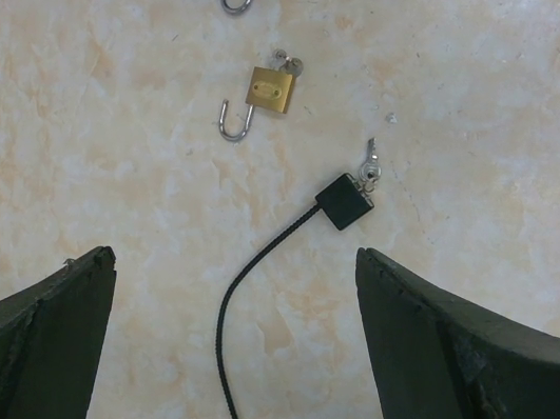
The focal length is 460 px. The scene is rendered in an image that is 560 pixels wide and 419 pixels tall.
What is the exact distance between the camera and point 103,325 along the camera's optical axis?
134 millimetres

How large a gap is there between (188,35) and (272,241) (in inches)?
7.86

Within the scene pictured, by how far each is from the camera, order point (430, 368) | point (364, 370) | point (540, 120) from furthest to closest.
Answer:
point (364, 370)
point (540, 120)
point (430, 368)

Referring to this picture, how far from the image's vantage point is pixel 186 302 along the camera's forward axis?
0.423 m

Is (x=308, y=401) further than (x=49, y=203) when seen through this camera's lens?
No

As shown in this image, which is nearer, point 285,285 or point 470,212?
point 470,212

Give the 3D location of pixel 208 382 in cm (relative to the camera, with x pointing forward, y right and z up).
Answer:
(42.1, -6.8, -16.2)

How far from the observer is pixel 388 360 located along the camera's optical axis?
4.77 inches

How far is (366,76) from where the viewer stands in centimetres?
35.4

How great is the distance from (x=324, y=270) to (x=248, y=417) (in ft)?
0.512

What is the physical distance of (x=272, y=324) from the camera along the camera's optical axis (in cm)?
39.6

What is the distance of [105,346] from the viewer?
460 millimetres

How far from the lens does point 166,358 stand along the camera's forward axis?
435mm

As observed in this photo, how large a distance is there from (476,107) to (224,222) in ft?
0.711

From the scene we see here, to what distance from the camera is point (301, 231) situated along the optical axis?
0.381m

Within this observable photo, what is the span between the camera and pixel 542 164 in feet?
1.057

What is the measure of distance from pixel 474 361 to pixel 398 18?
31.6cm

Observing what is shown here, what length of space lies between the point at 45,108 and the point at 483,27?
416mm

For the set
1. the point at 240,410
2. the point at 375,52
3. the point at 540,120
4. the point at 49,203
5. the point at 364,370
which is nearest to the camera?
the point at 540,120

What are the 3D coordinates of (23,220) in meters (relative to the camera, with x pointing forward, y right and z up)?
(0.487, -0.290, -0.013)

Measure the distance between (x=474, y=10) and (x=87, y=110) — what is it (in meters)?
0.353

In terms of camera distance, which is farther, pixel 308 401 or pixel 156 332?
pixel 156 332

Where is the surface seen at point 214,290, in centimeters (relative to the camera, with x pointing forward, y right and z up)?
(41.1, -6.0, -7.3)
